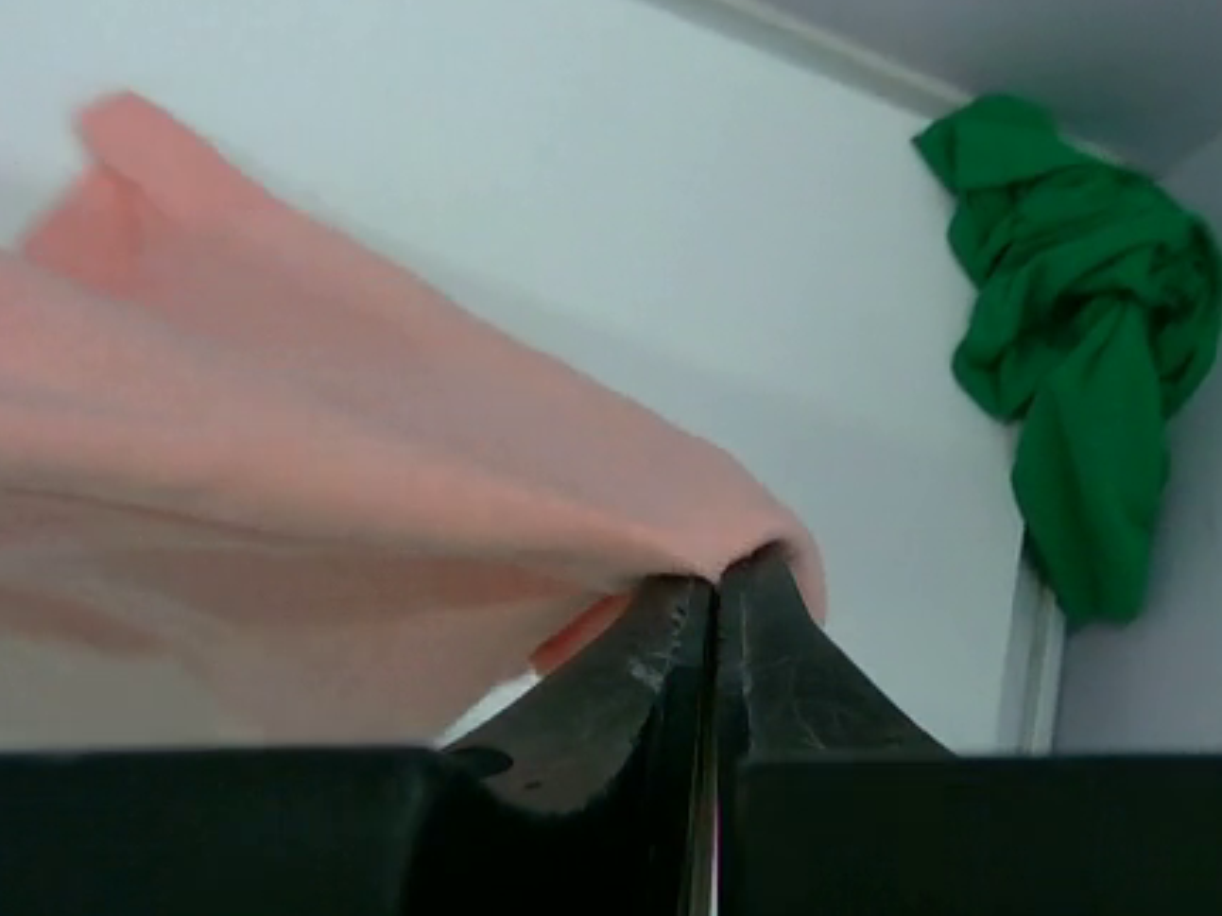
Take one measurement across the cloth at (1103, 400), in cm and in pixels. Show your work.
True size ≈ 27.0 cm
Edges: (1060, 137), (1138, 609)
Size in the image = √((1138 - 1060)² + (609 - 137)²) = 478 px
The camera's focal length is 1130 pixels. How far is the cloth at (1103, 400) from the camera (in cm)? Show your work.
Depth = focal length × true size / size in the image = 1130 × 27.0 / 478 = 63.8 cm
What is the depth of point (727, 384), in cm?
58.4
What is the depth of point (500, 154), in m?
0.581
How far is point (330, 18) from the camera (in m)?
0.571
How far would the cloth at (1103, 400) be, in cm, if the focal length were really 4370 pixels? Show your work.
Depth = focal length × true size / size in the image = 4370 × 27.0 / 478 = 246.8 cm
